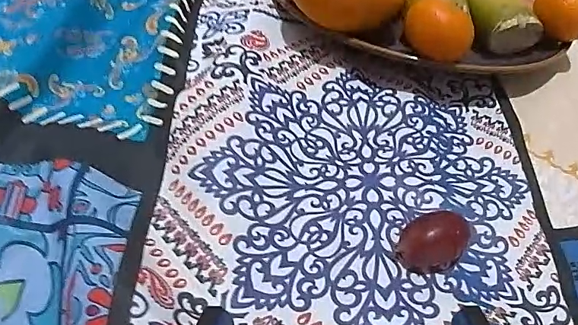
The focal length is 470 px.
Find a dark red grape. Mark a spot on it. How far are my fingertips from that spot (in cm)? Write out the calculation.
Where the fingertips would meet: at (345, 319), depth ~ 13.1 cm
Dark red grape: at (434, 240), depth ~ 16.6 cm
Ahead = object depth - fingertip depth = 16.6 - 13.1 = 3.5 cm
Right of the fingertips ~ 3.2 cm
Down from the fingertips ~ -1.9 cm
Straight-line distance = sqrt(ahead**2 + right**2 + down**2) = sqrt(3.5**2 + 3.2**2 + (-1.9)**2) = 5.1 cm
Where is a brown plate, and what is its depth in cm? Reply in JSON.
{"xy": [388, 44], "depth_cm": 23.0}
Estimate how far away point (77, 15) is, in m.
0.210
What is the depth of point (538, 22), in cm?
22.3
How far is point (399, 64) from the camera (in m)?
0.243
